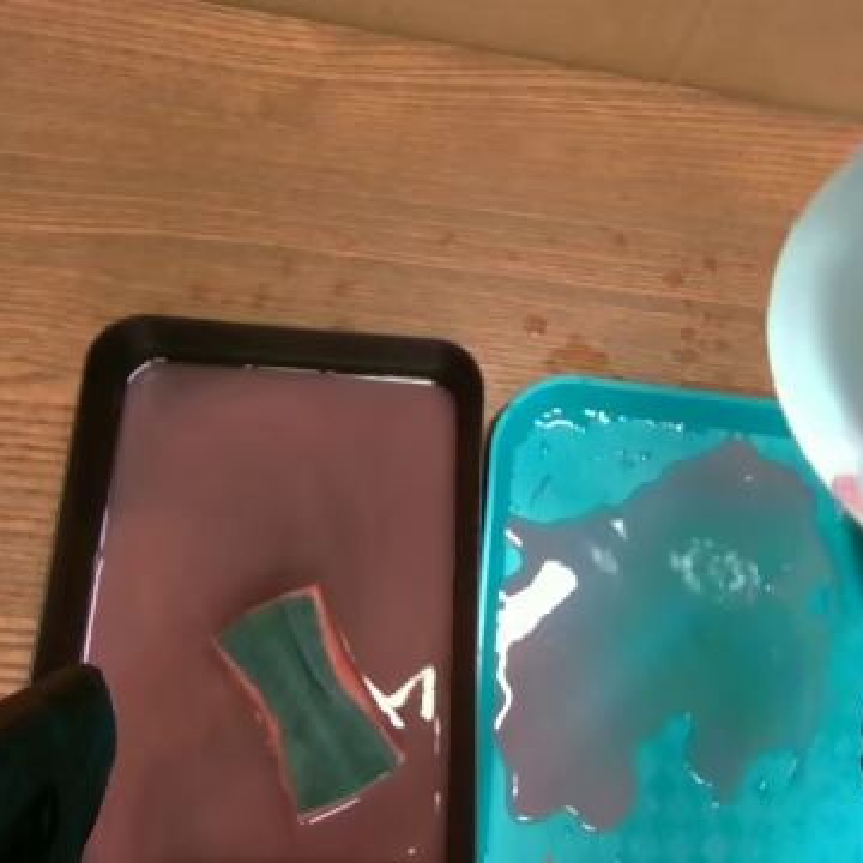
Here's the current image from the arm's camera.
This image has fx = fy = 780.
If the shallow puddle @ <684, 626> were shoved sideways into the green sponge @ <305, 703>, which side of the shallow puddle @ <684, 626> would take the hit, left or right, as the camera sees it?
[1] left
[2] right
1
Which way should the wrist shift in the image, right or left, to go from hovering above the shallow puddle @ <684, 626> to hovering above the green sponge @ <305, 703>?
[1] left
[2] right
1
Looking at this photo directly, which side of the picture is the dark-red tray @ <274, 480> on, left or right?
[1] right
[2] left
2
